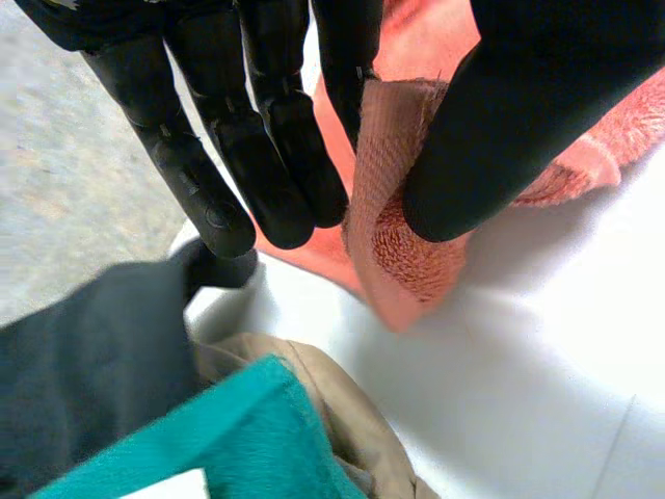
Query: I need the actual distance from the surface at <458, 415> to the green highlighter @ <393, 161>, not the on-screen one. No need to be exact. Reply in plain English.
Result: I don't see the green highlighter anywhere in the frame.
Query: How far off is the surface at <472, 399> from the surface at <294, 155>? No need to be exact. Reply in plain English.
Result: 14 cm
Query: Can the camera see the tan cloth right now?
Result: Yes.
